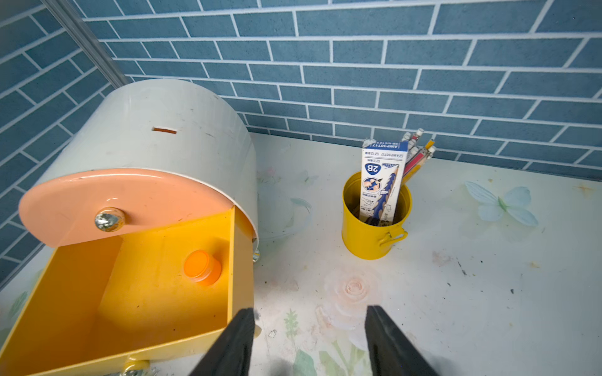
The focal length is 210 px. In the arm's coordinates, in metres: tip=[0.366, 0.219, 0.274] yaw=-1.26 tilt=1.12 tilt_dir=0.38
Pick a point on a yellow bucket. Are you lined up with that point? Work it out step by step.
Yellow bucket: pixel (374, 234)
Where the gripper would land if it went straight down: (330, 352)
Error right in the image ~ 0.075 m
Error up in the image ~ 0.121 m
Image right, in the arm's axes = (cos(yaw), sin(yaw)) = (cos(-1.26), sin(-1.26)) = (0.306, -0.952)
Image up, in the arm's axes = (-sin(yaw), cos(yaw)) = (0.952, 0.306)
Move = error right * image right + error up * image up = 0.075 * (0.306, -0.952) + 0.121 * (0.952, 0.306) = (0.138, -0.034) m
Goal = tip + move = (0.366, 0.219) + (0.138, -0.034) = (0.504, 0.185) m
Distance to move = sqrt(0.138**2 + (-0.034)**2) = 0.142 m
Lined up (within 0.02 m)? 0.142 >= 0.02, so no
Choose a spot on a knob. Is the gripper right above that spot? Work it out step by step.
Knob: pixel (109, 219)
Where the gripper would land if it went straight down: (330, 352)
Error right in the image ~ -0.199 m
Error up in the image ~ 0.090 m
Image right, in the arm's axes = (cos(yaw), sin(yaw)) = (cos(-1.26), sin(-1.26)) = (0.306, -0.952)
Image up, in the arm's axes = (-sin(yaw), cos(yaw)) = (0.952, 0.306)
Move = error right * image right + error up * image up = -0.199 * (0.306, -0.952) + 0.090 * (0.952, 0.306) = (0.025, 0.217) m
Goal = tip + move = (0.366, 0.219) + (0.025, 0.217) = (0.391, 0.436) m
Distance to move = sqrt(0.025**2 + 0.217**2) = 0.218 m
Lined up (within 0.02 m)? 0.218 >= 0.02, so no
